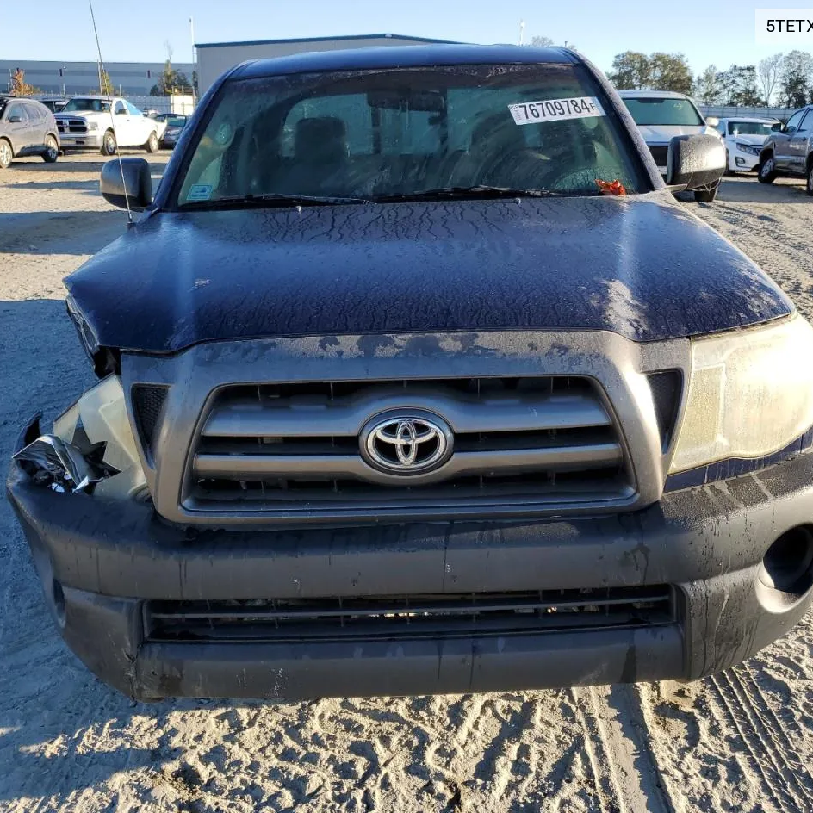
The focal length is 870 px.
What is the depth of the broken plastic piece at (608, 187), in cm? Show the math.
Endpoints: (597, 187), (625, 188)
True span ≈ 10.4 cm
Span in the image = √((625 − 597)² + (188 − 187)²) = 28 px
Depth = focal length × true span / span in the image = 870 × 10.4 / 28 = 323.1 cm
